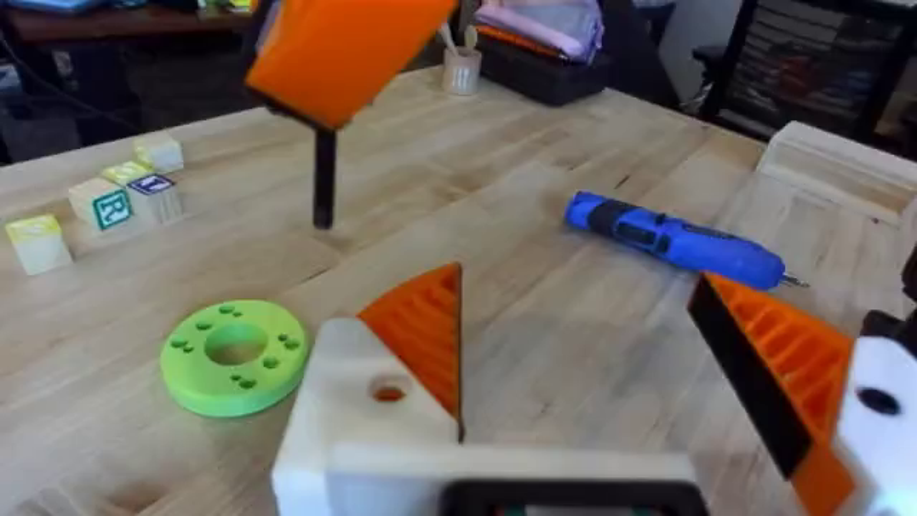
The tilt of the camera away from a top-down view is 54 degrees.
